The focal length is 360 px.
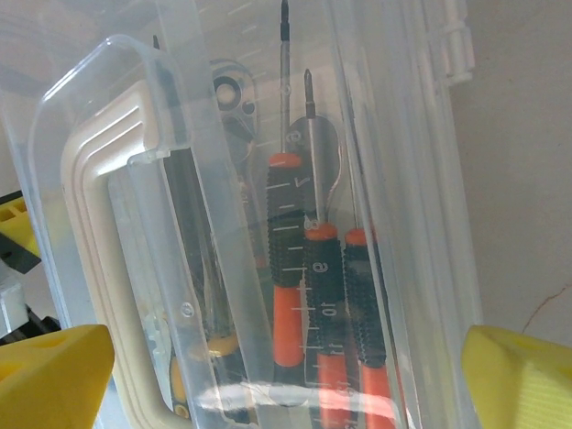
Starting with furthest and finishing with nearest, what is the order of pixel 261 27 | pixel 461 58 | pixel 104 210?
pixel 261 27 → pixel 461 58 → pixel 104 210

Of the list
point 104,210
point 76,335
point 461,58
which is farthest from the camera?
point 461,58

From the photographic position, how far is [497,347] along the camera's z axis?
0.080 m

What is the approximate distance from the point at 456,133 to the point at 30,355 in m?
0.182

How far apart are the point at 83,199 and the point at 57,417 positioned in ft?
0.246

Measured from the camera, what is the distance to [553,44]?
153 millimetres

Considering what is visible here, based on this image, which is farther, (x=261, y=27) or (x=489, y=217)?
(x=261, y=27)

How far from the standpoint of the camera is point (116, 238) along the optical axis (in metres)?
0.132

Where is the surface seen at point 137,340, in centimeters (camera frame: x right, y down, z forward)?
(-5.5, 4.7, 13.3)

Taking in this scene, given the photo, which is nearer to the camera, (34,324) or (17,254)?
(34,324)

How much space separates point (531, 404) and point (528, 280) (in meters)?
0.126

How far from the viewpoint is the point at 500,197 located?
0.172 meters

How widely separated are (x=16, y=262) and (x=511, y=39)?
327mm

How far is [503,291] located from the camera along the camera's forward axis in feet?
0.589

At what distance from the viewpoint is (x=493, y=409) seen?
0.083 meters

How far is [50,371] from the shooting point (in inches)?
2.80

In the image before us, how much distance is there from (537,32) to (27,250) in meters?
0.331

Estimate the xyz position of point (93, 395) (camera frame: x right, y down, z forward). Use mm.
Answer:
(-47, 44, 87)

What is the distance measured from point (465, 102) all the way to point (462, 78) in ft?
0.036

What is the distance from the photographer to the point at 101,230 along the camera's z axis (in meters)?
0.127

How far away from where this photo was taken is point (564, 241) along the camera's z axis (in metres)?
0.165

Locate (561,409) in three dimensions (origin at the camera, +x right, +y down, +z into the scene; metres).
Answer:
(0.048, 0.034, 0.063)

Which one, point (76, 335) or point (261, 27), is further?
point (261, 27)
